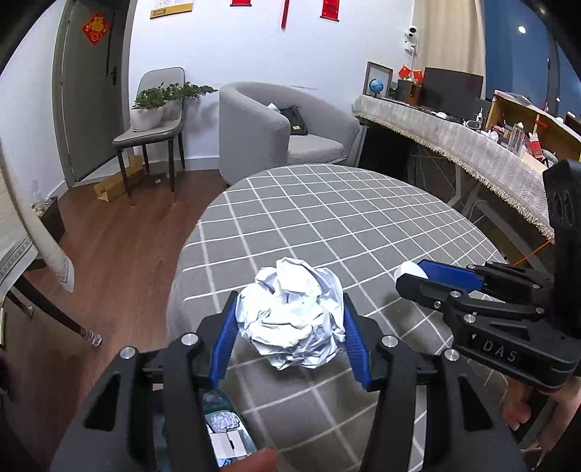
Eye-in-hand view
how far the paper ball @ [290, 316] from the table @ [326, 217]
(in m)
0.194
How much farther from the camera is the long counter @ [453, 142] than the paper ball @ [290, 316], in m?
0.632
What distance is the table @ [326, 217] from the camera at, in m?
0.273
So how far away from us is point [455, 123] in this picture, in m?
0.687
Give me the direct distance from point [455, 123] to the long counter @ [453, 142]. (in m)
0.091
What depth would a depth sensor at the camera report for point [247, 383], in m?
0.117
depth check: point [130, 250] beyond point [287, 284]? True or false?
true
